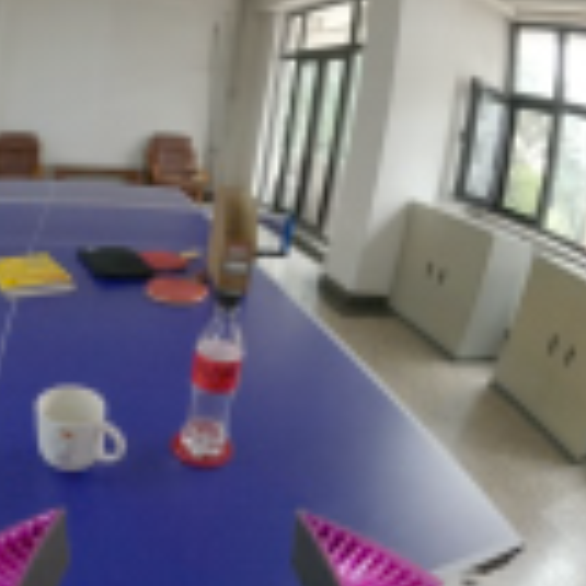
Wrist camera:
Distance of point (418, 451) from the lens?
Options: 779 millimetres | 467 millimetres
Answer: 779 millimetres
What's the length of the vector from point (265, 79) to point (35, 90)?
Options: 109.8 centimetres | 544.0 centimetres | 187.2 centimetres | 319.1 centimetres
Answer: 319.1 centimetres
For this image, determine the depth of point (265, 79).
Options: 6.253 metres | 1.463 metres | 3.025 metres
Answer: 6.253 metres
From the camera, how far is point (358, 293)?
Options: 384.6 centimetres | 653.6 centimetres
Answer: 384.6 centimetres
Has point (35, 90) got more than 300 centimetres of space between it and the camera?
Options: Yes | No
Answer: Yes
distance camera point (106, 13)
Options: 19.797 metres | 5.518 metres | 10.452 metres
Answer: 5.518 metres
